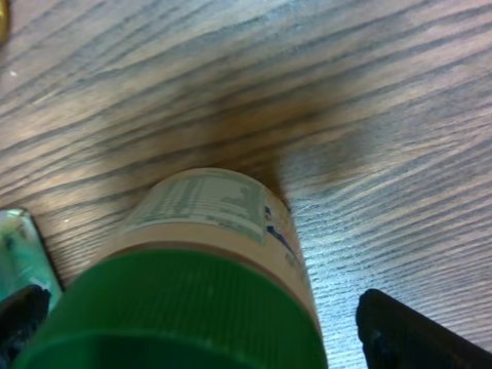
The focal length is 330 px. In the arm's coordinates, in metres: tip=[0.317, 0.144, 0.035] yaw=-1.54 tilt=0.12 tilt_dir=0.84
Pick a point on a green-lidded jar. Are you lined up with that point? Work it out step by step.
Green-lidded jar: pixel (190, 297)
Spot straight below the gripper: (220, 231)
Gap right in the image ≈ 0.000 m
Gap up in the image ≈ 0.029 m (measured parallel to the ground, though from here the point appears below the landing spot)
Image right, in the arm's axes = (cos(yaw), sin(yaw)) = (cos(-1.54), sin(-1.54)) = (0.031, -1.000)
Image up, in the arm's axes = (-sin(yaw), cos(yaw)) = (1.000, 0.031)
Move = gap right * image right + gap up * image up = 0.000 * (0.031, -1.000) + 0.029 * (1.000, 0.031) = (0.029, 0.001) m
Goal = tip + move = (0.317, 0.144) + (0.029, 0.001) = (0.346, 0.145) m
Length of the move = sqrt(0.029^2 + 0.001^2) = 0.029 m
Lined up (within 0.02 m)? 0.029 >= 0.02, so no
